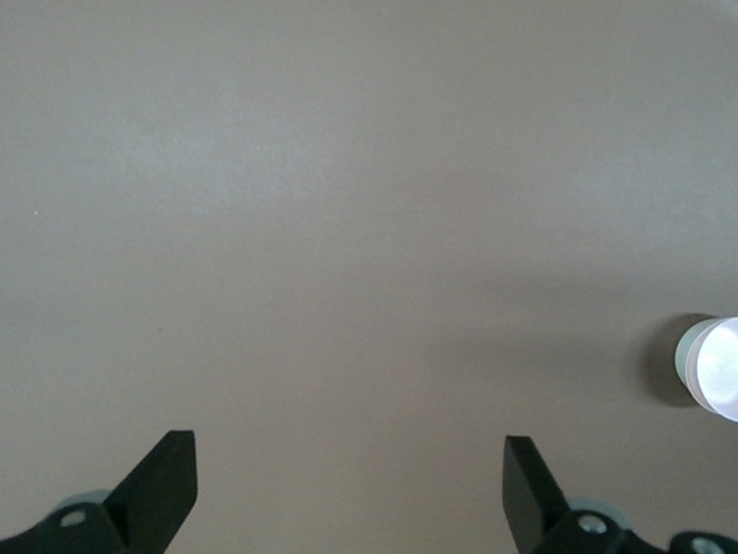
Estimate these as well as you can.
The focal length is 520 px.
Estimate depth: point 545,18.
Approximately 60.2 centimetres.
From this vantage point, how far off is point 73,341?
Approximately 65.8 centimetres.
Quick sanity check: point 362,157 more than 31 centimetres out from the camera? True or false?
True.
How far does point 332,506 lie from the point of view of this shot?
Approximately 66.4 centimetres.
